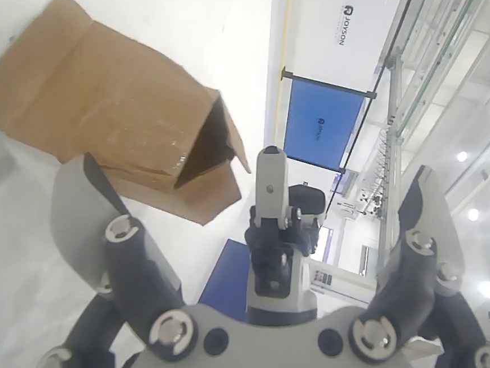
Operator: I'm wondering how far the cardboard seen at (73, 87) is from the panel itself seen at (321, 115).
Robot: Roughly 3.75 m.
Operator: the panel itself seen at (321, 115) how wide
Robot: My estimate is 0.93 m.
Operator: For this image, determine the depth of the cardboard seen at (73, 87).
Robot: That's 0.14 m.
